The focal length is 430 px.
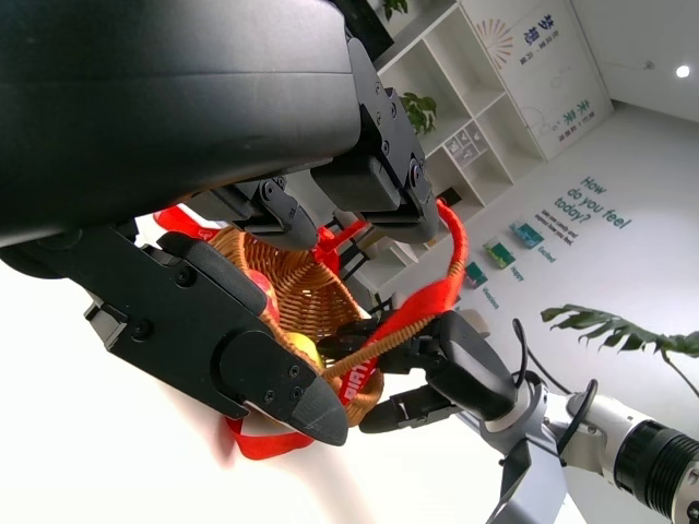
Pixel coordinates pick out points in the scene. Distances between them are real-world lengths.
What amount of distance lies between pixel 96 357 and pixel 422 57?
387.9 cm

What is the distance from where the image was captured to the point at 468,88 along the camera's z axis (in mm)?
3785

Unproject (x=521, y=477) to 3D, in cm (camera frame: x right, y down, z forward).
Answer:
(10.5, 13.7, 27.3)

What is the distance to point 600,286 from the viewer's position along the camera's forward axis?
291.6cm

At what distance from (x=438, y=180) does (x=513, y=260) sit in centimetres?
116.3

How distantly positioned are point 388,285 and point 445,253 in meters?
0.68

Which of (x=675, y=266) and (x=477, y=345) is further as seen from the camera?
(x=675, y=266)

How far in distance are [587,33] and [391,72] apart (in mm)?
1569

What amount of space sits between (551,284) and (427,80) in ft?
6.60

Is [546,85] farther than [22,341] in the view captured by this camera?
Yes

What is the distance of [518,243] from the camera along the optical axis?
3622 millimetres

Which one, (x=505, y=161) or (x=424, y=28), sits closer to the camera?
(x=424, y=28)

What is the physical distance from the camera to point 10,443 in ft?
0.66

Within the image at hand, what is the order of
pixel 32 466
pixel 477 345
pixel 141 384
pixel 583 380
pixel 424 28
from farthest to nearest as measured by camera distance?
pixel 424 28 > pixel 583 380 > pixel 477 345 > pixel 141 384 > pixel 32 466

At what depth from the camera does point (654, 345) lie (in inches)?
97.60

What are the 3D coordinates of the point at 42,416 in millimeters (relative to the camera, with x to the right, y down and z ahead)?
(-163, 80, 222)

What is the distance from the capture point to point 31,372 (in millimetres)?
233

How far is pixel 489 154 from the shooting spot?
13.382 ft

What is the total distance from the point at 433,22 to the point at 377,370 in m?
3.54

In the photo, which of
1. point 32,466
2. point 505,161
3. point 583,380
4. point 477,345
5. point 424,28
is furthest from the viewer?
point 505,161

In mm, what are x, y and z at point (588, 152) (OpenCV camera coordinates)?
(2001, -944, 3698)

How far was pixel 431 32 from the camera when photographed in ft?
11.42

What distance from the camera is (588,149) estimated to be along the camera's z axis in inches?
146.23
